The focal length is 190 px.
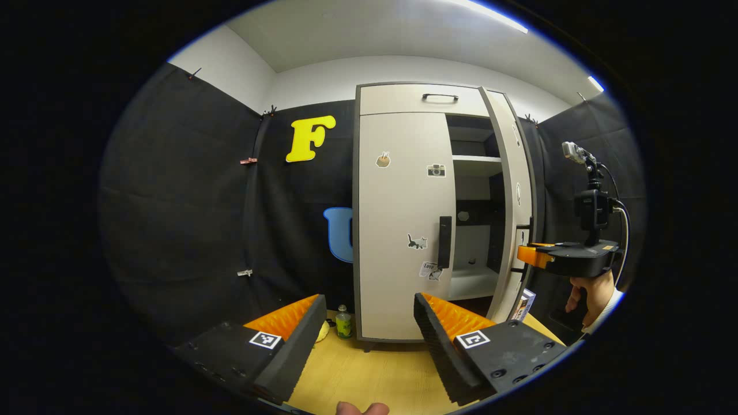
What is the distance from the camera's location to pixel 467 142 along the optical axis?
68.7 cm

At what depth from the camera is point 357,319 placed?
50.6 cm

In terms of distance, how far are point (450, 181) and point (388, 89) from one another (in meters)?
0.401

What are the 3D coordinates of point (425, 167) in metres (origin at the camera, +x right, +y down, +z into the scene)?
(0.153, -0.128, 0.459)

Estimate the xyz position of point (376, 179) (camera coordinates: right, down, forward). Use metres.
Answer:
(0.022, -0.092, 0.483)

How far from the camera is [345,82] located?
40.69 inches

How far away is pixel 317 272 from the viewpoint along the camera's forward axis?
3.148 ft

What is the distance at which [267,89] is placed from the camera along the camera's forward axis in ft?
3.432

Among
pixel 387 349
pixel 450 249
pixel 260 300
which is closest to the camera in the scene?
pixel 450 249

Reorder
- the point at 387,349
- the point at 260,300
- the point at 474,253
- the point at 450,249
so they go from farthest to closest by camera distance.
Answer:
the point at 260,300, the point at 474,253, the point at 387,349, the point at 450,249

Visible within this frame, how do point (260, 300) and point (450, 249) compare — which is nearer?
point (450, 249)

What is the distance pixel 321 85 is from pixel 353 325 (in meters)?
1.726

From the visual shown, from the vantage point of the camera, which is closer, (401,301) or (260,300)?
(401,301)

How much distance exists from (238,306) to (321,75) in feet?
6.213

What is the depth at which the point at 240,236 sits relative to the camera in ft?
2.721

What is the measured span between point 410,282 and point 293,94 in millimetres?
1518

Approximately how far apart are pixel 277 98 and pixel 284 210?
1032mm

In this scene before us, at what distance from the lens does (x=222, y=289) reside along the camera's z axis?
2.041 ft

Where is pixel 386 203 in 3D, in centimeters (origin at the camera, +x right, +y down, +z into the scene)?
(4.9, -1.9, 47.7)

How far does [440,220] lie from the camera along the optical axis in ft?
1.369

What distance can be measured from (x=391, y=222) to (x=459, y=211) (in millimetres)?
417

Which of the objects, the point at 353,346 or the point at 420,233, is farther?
the point at 353,346

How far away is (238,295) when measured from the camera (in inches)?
28.33
